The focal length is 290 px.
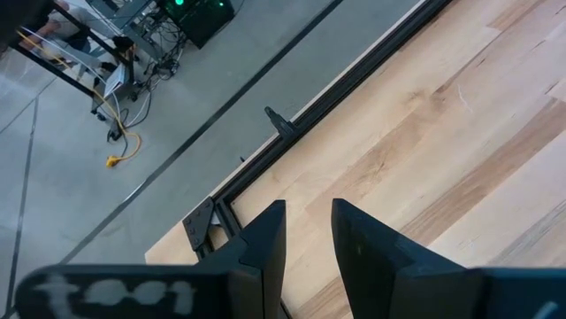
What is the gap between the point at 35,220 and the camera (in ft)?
8.907

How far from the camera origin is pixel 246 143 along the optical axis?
1791 millimetres

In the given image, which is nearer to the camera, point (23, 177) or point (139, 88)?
point (139, 88)

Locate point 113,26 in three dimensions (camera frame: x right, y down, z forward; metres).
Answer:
(-1.669, -1.327, 2.763)

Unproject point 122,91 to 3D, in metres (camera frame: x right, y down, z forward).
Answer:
(-1.679, -0.731, 2.941)

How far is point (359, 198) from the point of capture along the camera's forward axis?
0.357 metres

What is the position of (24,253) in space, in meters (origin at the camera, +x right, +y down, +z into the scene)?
(-2.334, 0.817, 2.541)

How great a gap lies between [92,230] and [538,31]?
106.02 inches

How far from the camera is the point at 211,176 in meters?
1.821

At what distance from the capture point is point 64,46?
9.241 ft

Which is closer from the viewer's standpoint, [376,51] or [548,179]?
[548,179]

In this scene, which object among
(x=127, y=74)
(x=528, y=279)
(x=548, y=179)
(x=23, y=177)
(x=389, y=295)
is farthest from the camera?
(x=23, y=177)

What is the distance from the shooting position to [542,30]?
0.340 m

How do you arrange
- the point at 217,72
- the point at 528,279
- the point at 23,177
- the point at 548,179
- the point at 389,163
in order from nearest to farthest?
the point at 528,279 < the point at 548,179 < the point at 389,163 < the point at 217,72 < the point at 23,177

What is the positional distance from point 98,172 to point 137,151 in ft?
1.623

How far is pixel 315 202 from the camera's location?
1.259 feet

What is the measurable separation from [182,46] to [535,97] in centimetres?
304.3

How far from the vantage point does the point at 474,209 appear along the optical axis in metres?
0.292

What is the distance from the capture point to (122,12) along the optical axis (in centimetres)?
259.4

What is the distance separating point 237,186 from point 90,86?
355.7cm

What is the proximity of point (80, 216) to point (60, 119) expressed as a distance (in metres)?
1.904

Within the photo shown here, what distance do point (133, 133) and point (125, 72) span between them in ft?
2.653
